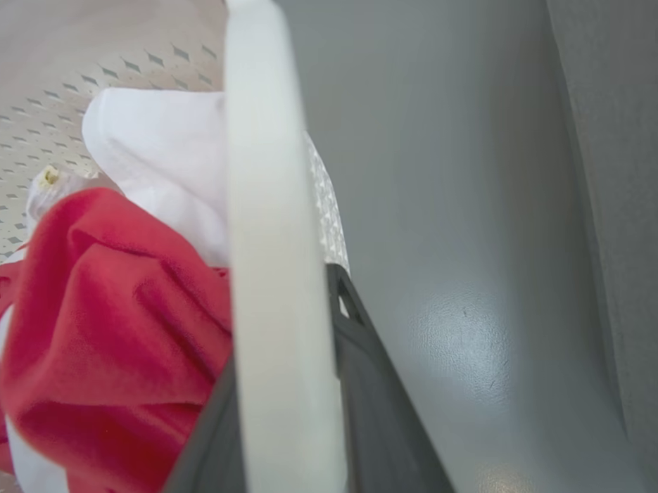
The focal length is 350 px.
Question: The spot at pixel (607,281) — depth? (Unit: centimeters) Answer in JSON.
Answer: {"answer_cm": 22.7}

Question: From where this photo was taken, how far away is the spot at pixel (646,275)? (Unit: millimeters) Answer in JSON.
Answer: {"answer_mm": 192}

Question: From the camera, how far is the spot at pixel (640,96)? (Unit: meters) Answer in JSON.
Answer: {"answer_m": 0.190}

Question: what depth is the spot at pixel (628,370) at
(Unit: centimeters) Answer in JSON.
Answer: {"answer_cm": 20.7}

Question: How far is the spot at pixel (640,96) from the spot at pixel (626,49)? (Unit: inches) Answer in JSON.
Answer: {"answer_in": 1.3}

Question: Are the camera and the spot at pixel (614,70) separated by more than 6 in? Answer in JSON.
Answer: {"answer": true}

